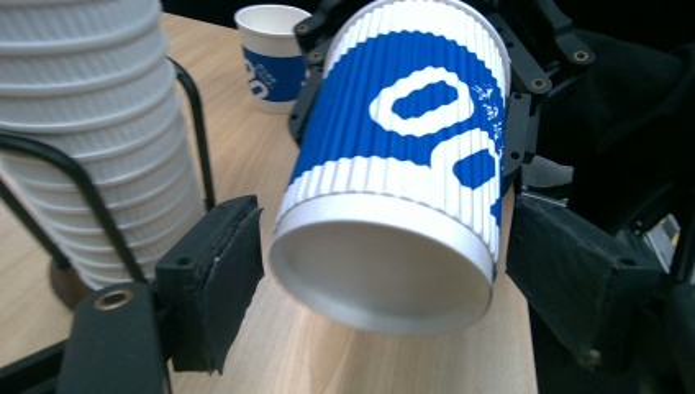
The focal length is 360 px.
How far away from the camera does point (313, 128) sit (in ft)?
0.287

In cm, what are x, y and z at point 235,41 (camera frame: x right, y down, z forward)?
(-16.3, -22.4, 51.0)

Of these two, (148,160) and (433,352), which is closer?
(148,160)

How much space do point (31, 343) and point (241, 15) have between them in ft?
1.032

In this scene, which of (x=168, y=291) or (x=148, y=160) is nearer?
(x=168, y=291)

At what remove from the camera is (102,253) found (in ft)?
0.599

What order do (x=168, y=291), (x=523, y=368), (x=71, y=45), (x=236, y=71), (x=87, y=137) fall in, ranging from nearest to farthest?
(x=168, y=291) → (x=71, y=45) → (x=87, y=137) → (x=523, y=368) → (x=236, y=71)

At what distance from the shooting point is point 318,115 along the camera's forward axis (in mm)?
90

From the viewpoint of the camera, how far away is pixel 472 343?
23.1cm

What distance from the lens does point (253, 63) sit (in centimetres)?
35.7

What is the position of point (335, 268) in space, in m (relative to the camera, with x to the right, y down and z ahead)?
(-0.003, 0.019, 0.094)

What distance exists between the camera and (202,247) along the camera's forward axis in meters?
0.074

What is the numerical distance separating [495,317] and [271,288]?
15.7 centimetres

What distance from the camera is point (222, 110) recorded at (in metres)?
0.384

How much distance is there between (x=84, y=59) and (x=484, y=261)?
5.68 inches

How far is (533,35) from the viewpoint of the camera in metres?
0.160

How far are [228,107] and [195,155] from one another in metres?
0.087
